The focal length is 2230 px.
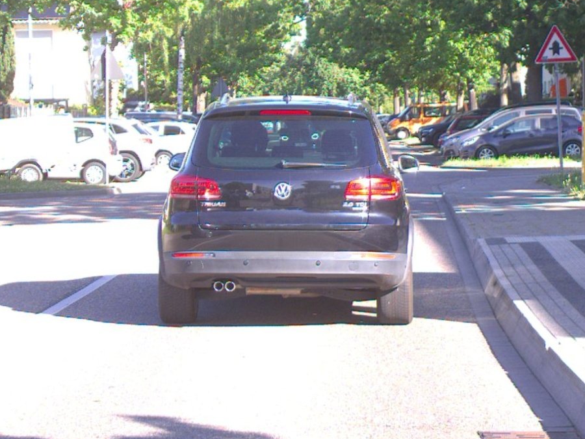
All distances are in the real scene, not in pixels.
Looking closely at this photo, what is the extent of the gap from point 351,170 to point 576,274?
4.02m

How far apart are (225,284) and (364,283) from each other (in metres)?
0.95

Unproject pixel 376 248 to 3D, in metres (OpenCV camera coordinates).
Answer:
(0.57, 0.19, 15.09)

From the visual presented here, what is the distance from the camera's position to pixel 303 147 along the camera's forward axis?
15.2m

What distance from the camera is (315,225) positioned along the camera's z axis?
49.4ft

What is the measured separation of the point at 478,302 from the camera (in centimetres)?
1846

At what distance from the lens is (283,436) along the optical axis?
10855 mm

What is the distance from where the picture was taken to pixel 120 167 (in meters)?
51.7

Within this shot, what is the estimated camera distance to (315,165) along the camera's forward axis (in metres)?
15.1

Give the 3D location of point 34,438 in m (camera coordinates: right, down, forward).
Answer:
(-1.24, 1.04, 10.70)

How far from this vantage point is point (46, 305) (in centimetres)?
1775

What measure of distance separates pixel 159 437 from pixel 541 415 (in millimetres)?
2215

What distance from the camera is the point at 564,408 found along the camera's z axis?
39.5 feet

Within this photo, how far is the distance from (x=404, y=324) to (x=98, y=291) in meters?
4.29

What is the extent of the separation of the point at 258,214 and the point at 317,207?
0.41 meters

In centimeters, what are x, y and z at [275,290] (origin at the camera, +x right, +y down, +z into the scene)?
(-12, 47, 1509)

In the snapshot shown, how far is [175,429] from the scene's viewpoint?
1106 centimetres

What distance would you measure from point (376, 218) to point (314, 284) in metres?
0.61
